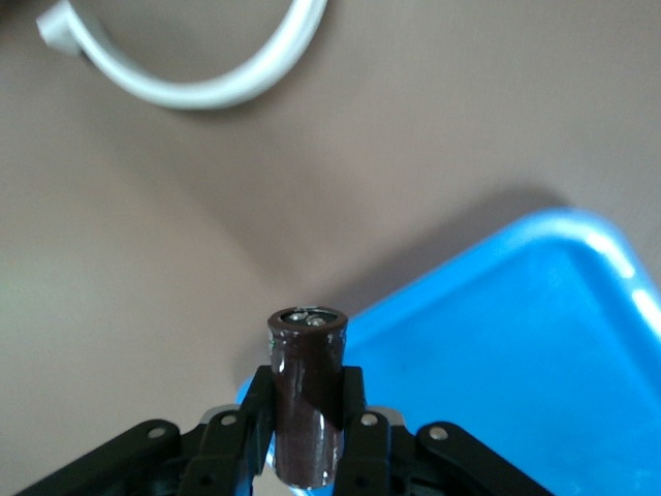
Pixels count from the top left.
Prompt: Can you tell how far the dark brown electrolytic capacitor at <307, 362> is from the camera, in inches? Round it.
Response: approx. 5in

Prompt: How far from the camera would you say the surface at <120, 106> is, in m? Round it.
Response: approx. 0.26m

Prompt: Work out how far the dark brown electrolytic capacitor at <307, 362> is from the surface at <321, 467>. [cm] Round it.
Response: approx. 4cm

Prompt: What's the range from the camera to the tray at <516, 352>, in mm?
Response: approx. 249mm

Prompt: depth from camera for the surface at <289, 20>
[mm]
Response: approx. 199mm

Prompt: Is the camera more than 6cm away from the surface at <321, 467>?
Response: yes

